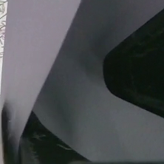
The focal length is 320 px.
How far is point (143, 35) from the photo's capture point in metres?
0.08

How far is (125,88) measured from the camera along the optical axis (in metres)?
0.09

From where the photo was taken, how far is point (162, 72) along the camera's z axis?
0.08 m

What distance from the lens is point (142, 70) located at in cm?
8.7

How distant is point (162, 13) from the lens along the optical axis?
0.08m

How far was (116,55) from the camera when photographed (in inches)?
3.56
